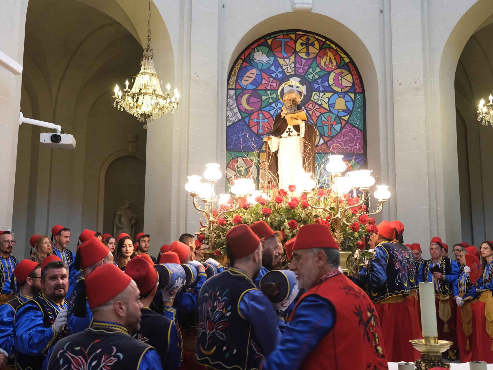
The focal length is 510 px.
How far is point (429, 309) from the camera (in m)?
2.414
